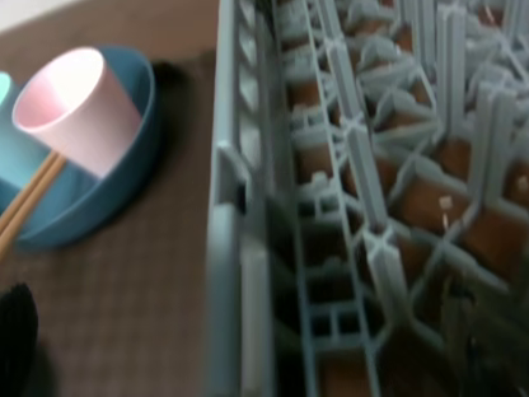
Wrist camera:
Which way is the wooden chopstick at x=3, y=232 from the gripper, left or right?
Answer:
left
I need the approach-axis distance from the fingertips to the wooden chopstick at x=3, y=232. Give it in cm.
Answer:
15.6 cm
